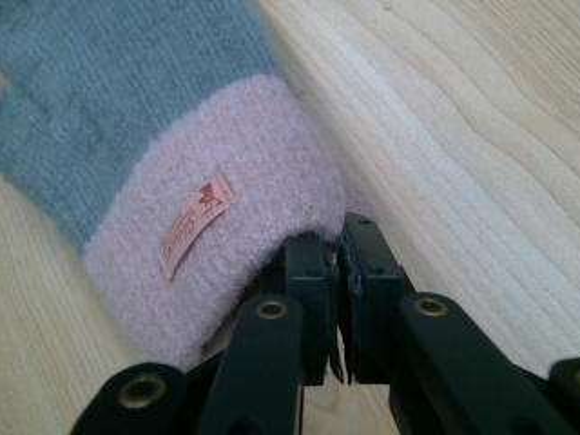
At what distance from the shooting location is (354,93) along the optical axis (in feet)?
0.56

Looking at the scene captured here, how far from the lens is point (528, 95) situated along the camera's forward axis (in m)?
0.16

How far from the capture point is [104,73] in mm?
148

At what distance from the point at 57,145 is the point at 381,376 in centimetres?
13.9

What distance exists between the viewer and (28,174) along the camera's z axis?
147 mm

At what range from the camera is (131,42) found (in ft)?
0.48

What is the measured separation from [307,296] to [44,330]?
0.14 metres

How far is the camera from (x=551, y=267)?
5.77 inches

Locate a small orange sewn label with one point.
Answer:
(196, 223)

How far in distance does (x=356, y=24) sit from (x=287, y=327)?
160mm

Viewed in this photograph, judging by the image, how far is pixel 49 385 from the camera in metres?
0.15

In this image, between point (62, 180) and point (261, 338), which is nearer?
point (261, 338)

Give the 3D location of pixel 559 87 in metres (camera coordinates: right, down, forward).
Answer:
(0.114, -0.055, 0.164)

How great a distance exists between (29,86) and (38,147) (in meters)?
0.03

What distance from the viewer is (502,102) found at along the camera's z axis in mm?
164

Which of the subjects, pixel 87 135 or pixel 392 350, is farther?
pixel 87 135

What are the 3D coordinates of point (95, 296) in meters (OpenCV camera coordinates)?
(-0.079, 0.032, 0.159)

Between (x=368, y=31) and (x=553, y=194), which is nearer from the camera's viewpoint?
(x=553, y=194)
